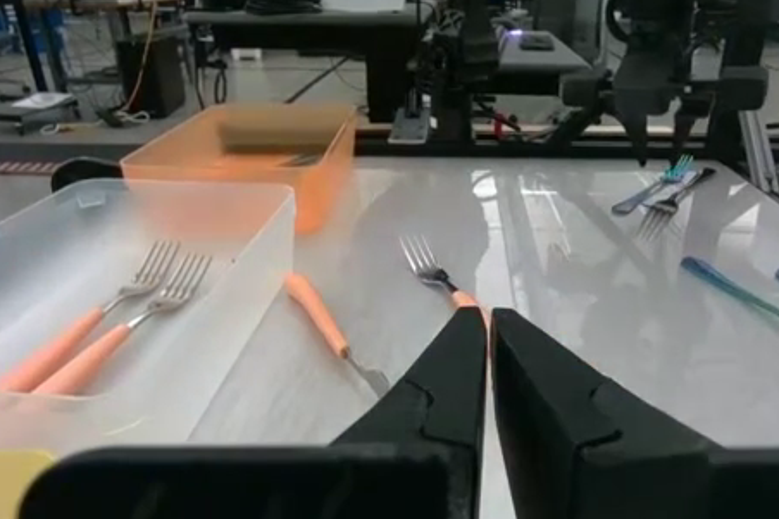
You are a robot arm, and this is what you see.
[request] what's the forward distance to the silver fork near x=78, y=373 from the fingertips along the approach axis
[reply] Approx. 172 mm.
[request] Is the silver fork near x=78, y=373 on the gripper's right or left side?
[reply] From what I can see, left.
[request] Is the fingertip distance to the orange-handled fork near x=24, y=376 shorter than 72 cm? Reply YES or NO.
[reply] YES
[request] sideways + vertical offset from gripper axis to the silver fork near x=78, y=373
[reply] It's 215 mm left and 127 mm down.
